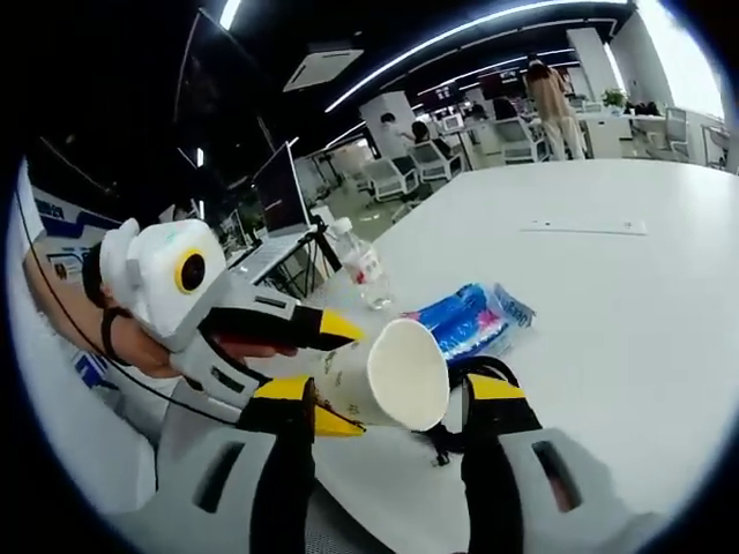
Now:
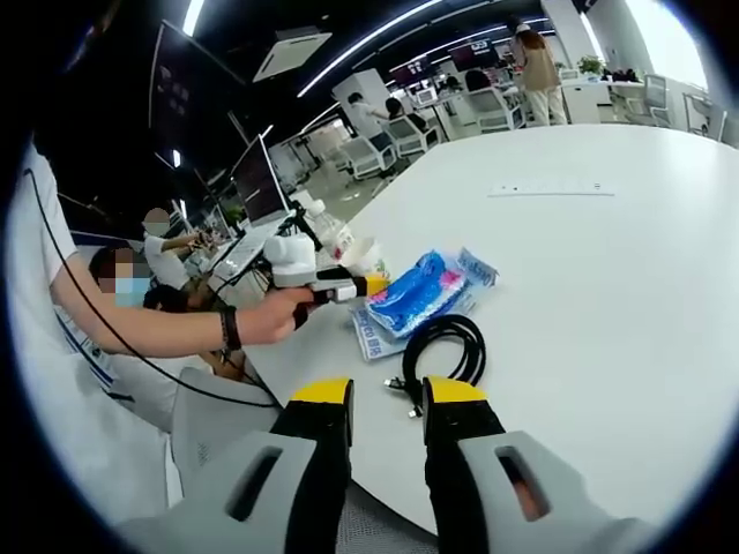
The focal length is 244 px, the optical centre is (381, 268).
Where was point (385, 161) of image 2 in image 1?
[407, 184]
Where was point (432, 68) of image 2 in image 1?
[459, 94]
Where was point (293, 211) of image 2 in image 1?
[315, 226]
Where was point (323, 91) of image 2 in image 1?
[350, 109]
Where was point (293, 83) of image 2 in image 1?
[321, 98]
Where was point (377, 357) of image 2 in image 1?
hidden
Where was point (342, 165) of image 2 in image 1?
[363, 185]
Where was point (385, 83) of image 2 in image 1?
[411, 106]
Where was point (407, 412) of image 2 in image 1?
[429, 459]
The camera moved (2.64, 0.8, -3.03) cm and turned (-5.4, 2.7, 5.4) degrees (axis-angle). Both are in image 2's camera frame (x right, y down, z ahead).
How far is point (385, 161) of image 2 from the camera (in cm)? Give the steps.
In image 1: (407, 184)
Lens distortion: too large to triangulate
Depth ≈ 293.8 cm
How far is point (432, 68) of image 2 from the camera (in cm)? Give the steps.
In image 1: (459, 94)
Lens distortion: too large to triangulate
Depth ≈ 251.7 cm
